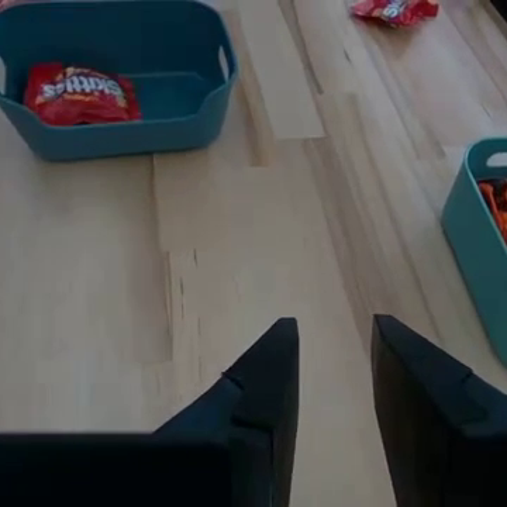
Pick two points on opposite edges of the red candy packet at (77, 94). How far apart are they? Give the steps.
Actual span ≈ 7.4 cm
Opposite edges: (26, 94), (134, 94)
Span in pixels = 134 − 26 = 108 px
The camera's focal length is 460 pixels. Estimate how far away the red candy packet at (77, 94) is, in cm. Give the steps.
Distance from the camera = focal length × actual span ÷ span in pixels = 460 × 7.4 ÷ 108 = 31.5 cm
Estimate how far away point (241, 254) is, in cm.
29.6
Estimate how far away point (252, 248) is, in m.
0.300
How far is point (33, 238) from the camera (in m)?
0.282
